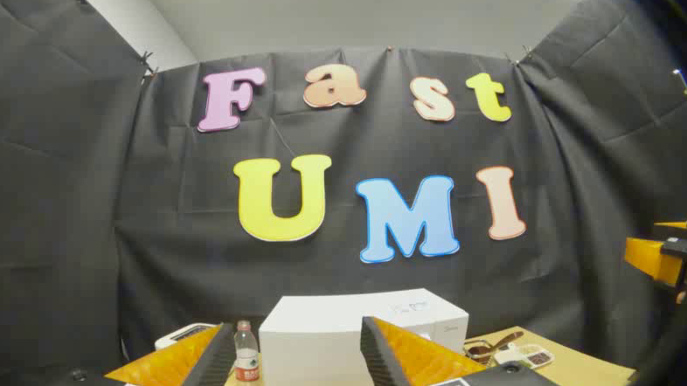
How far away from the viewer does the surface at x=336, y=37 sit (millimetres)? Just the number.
2330
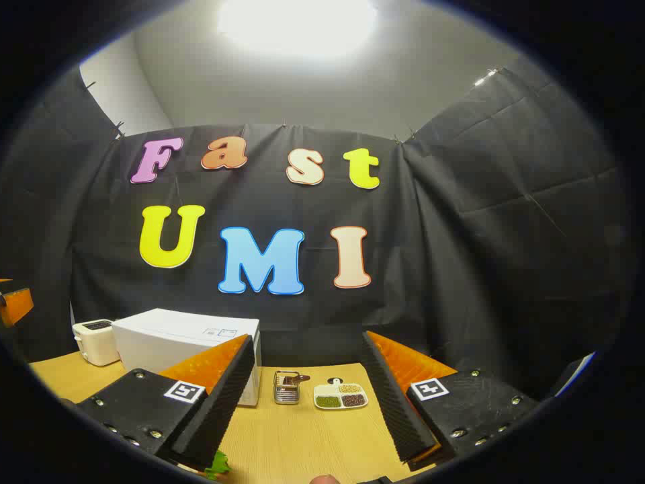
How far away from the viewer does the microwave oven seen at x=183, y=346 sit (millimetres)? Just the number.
374
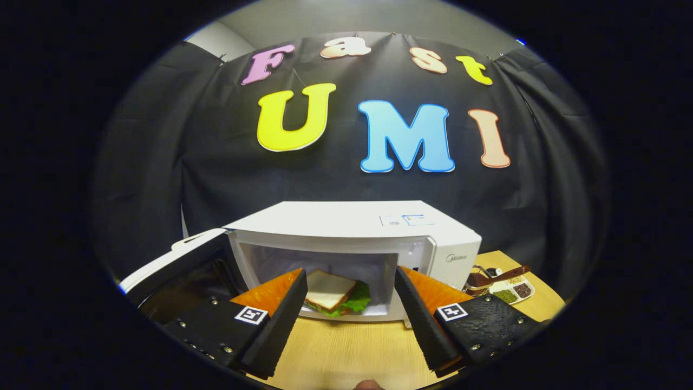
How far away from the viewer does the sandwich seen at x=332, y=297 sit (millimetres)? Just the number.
279
